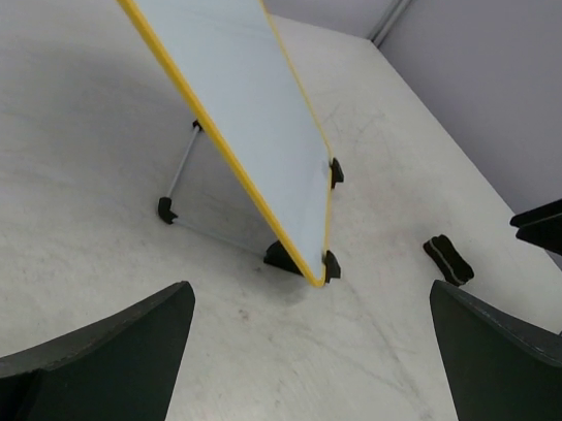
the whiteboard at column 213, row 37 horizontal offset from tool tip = 71 millimeters to the left.
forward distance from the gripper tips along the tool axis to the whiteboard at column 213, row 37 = 209 millimeters.
